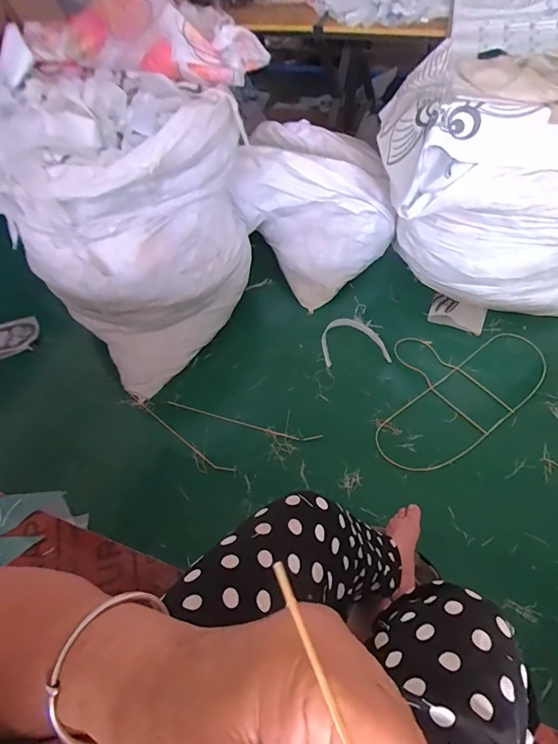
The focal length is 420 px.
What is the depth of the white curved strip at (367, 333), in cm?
171.5
